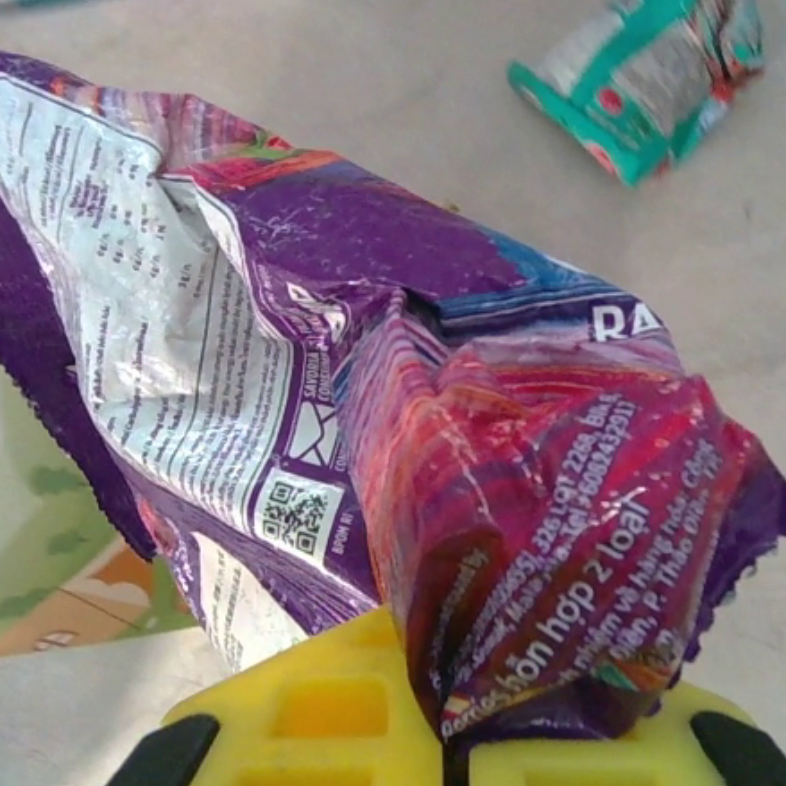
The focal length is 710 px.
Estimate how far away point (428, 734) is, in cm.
6.0
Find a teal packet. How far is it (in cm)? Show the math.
Location: (647, 59)
Opposite edges: (612, 3), (703, 138)
Size in pixels = sqrt((703 - 612)^2 + (138 - 3)^2) = 163 px
Physical size ≈ 9.6 cm
Distance from the camera = focal length * physical size / size in pixels = 710 * 9.6 / 163 = 41.8 cm
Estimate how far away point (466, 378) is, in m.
0.067
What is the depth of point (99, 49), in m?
0.637
